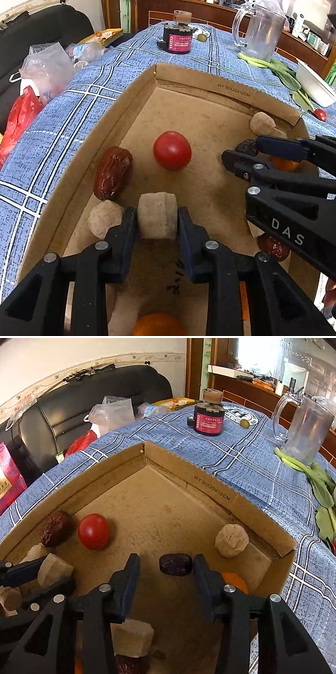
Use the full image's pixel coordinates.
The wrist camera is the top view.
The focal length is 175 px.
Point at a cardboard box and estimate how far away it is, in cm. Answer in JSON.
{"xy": [214, 83], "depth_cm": 18.4}
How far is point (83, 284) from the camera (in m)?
0.05
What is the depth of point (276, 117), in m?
0.18
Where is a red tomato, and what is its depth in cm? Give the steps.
Location: (172, 150)
Edges: (157, 137), (186, 165)
Span in pixels = sqrt((186 - 157)^2 + (165 - 137)^2) = 40 px
True span: about 3.3 cm
Depth = focal length * true span / span in pixels = 175 * 3.3 / 40 = 14.4 cm
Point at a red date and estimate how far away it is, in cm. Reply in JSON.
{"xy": [113, 172], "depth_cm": 12.5}
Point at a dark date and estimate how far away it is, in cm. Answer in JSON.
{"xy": [246, 146], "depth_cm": 15.0}
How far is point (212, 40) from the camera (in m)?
0.35
